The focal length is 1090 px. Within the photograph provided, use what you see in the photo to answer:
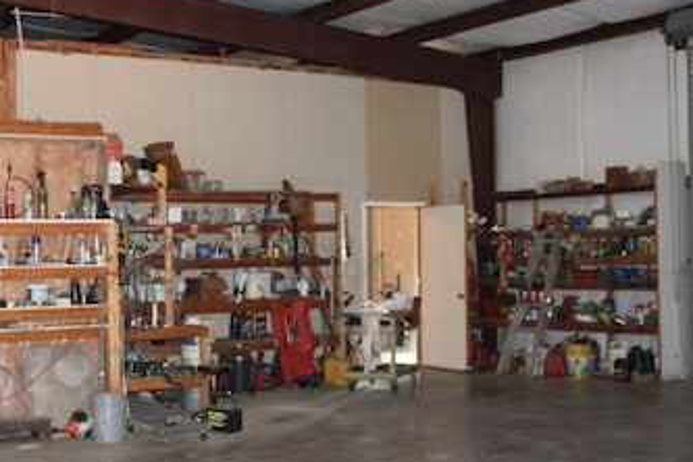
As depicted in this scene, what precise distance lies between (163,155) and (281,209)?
1667 mm

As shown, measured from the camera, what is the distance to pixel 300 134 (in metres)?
12.2

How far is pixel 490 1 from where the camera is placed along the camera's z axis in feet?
37.9

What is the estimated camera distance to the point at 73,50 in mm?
10561

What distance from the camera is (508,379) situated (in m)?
12.0

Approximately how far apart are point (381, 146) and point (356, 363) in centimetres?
267

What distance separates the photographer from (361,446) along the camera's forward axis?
309 inches

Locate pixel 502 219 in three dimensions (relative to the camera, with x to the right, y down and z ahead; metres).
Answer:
(1.90, -0.14, 13.66)

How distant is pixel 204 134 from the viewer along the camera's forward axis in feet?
37.8

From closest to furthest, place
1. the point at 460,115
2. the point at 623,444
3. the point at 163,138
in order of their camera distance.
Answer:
1. the point at 623,444
2. the point at 163,138
3. the point at 460,115

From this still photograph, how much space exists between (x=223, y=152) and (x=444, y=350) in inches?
144

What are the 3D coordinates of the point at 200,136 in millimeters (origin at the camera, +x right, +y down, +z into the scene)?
(-1552, -1010, 11493)

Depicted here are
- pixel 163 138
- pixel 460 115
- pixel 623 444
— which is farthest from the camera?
pixel 460 115

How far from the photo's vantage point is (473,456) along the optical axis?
24.5ft

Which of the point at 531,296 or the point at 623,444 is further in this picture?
the point at 531,296

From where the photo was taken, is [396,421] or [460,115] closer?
[396,421]

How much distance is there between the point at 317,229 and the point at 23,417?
4.32 metres

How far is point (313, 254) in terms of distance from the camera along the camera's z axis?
1179 centimetres

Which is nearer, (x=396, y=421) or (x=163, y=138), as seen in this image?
(x=396, y=421)

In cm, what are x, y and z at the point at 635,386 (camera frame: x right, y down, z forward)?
(292, 158, 1138)

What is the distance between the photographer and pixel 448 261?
13.0 meters

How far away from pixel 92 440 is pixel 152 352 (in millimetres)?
1676

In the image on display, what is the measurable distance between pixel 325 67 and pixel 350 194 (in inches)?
58.6
